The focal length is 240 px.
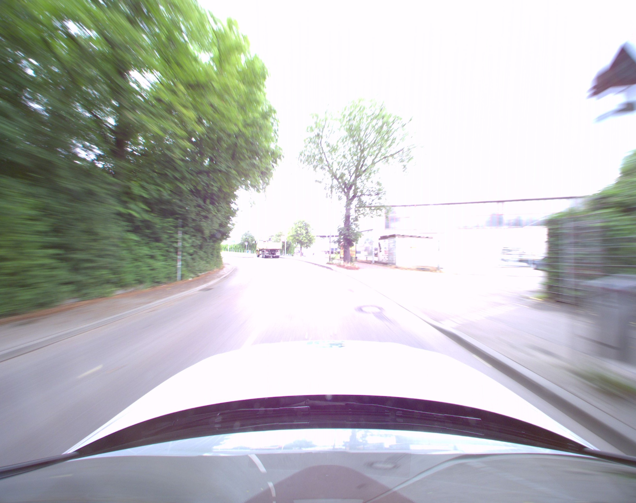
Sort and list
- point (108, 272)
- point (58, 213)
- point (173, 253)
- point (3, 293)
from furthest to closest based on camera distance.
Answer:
point (173, 253) > point (108, 272) > point (58, 213) > point (3, 293)

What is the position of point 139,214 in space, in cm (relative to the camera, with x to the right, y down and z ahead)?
(-778, -152, 1014)

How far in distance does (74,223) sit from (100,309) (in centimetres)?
265

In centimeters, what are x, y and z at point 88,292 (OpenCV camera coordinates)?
(-691, 124, 704)

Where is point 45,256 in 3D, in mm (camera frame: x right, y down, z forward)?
(-6930, 161, 5953)

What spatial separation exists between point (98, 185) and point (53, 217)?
141cm

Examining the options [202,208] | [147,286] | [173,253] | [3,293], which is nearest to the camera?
[3,293]

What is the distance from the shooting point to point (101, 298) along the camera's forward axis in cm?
733

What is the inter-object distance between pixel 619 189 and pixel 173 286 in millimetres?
15423

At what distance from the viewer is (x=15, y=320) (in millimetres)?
5108

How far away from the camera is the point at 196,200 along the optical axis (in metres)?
13.9

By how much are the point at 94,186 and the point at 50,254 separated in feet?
7.37

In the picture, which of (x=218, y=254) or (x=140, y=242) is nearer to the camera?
(x=140, y=242)

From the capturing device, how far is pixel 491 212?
36.1 meters

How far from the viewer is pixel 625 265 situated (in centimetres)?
518

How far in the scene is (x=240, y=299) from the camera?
304 inches

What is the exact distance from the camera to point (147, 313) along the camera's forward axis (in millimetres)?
6286

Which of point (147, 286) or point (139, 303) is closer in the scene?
point (139, 303)

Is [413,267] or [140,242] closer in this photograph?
[140,242]

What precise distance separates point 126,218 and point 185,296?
13.1 ft

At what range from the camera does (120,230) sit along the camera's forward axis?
29.0 feet

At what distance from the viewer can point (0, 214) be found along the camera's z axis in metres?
5.18

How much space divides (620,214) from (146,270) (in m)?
15.4
